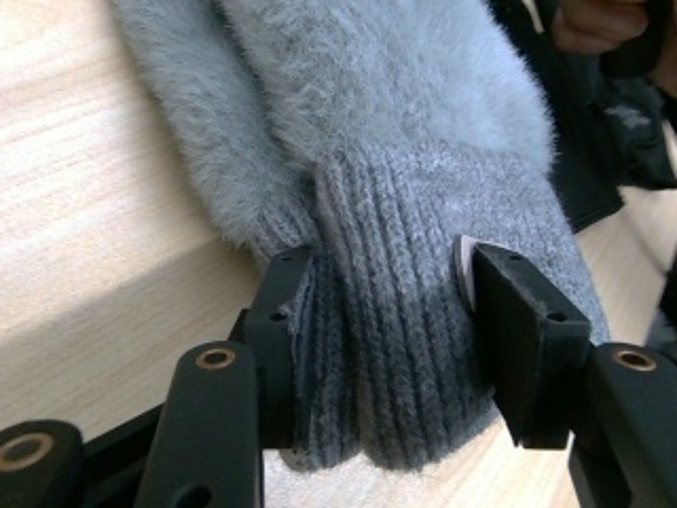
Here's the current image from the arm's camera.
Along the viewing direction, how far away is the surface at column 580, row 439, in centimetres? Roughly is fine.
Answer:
Approximately 7 centimetres
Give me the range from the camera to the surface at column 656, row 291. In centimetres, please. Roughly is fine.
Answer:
Approximately 27 centimetres
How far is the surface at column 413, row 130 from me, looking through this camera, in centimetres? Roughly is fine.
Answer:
Approximately 12 centimetres
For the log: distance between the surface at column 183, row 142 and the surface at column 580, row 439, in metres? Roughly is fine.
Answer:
Approximately 0.11 metres
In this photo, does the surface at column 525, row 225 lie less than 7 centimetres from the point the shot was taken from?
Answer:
No
